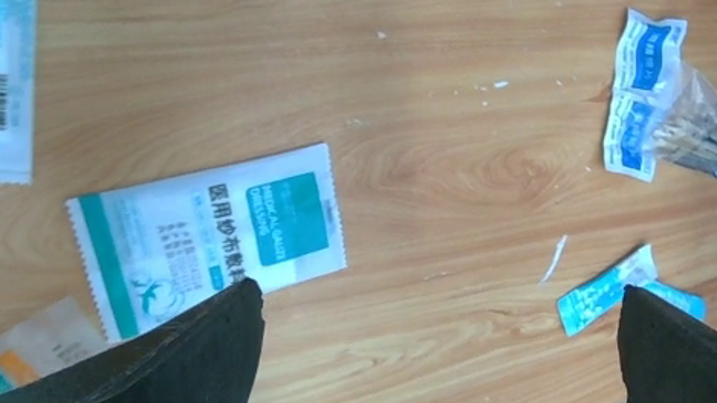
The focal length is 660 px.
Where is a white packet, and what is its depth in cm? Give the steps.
Position in the image: (199, 231)
Edge pixels: (86, 271), (340, 216)
Span in the image = √((340 - 86)² + (271 - 216)²) = 260 px
Real span ≈ 10.4 cm
Distance from the camera = focal length · real span / span in the image = 660 · 10.4 / 260 = 26.4 cm
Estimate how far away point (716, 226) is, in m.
0.450
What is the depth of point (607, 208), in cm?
39.1
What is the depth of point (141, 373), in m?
0.092
